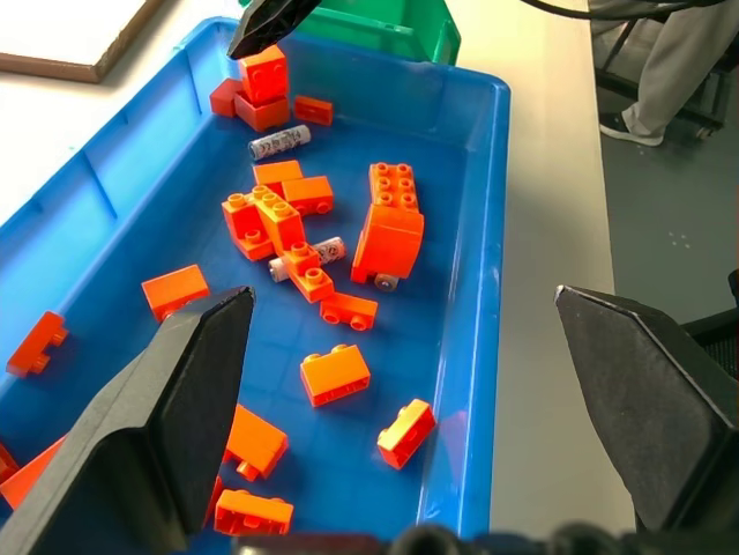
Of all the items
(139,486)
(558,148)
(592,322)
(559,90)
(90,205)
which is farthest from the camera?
(559,90)

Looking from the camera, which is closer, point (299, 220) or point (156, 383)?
point (156, 383)

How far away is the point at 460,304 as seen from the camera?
23.8cm

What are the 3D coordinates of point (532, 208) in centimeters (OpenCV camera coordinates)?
(11.6, -5.3, 32.4)

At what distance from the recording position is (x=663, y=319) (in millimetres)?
72

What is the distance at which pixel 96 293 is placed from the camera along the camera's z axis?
24.0cm

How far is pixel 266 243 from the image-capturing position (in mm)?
256

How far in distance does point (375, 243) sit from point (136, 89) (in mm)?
166

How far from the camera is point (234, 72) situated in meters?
0.341

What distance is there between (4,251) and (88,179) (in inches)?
2.25

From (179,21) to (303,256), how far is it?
1.057ft

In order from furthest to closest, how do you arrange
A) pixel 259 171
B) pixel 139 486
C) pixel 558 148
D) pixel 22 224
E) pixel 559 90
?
pixel 559 90 > pixel 558 148 > pixel 259 171 > pixel 22 224 > pixel 139 486

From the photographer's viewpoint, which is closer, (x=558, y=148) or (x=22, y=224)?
(x=22, y=224)

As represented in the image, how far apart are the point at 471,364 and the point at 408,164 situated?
187 mm

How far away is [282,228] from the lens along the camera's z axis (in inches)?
9.47

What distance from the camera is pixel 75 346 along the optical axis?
223 millimetres

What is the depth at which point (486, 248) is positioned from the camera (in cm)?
22.0

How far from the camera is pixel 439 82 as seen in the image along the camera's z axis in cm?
32.6

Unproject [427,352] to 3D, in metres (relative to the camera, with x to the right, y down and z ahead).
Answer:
(0.031, 0.037, 0.245)

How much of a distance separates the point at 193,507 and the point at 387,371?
0.558ft

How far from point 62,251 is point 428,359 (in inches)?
7.58

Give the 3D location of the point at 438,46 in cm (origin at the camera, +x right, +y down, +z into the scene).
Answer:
(5.3, -18.6, 35.5)

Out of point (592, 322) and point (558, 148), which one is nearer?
point (592, 322)
